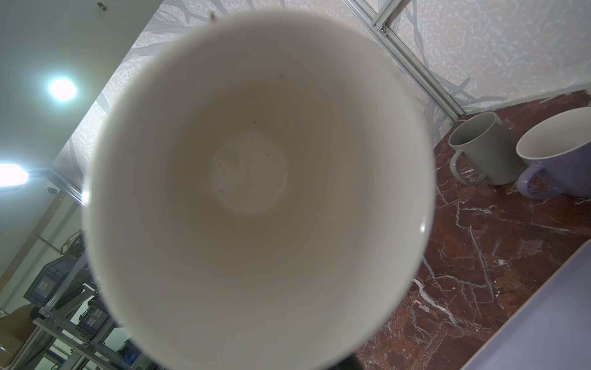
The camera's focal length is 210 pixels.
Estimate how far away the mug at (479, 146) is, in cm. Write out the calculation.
True span ≈ 13.3 cm
Opposite edges: (469, 119), (494, 184)
Apparent span = √((494 − 469)² + (184 − 119)²) = 70 px
Depth = focal length × true span ÷ apparent span = 210 × 13.3 ÷ 70 = 39.9 cm
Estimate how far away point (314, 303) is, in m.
0.074
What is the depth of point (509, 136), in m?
0.373
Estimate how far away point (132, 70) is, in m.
0.666
